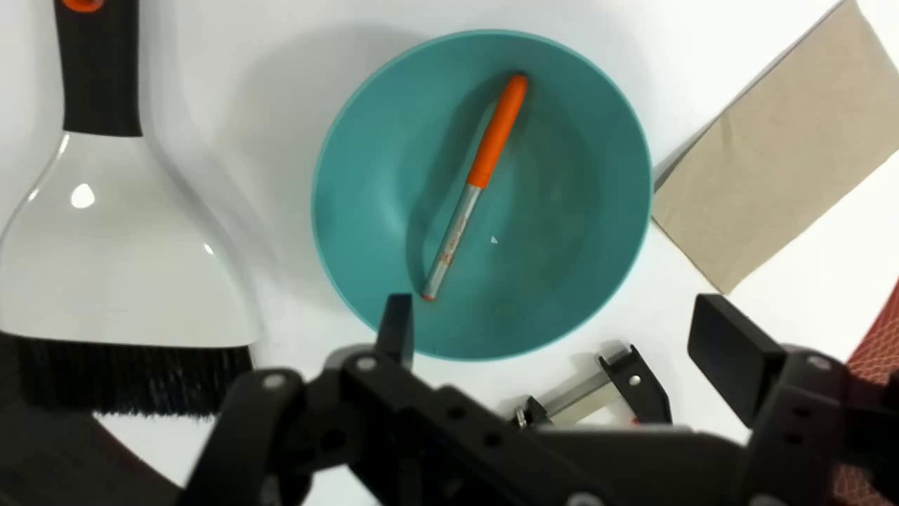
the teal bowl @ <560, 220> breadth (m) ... 0.17
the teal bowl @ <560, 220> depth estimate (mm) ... 322
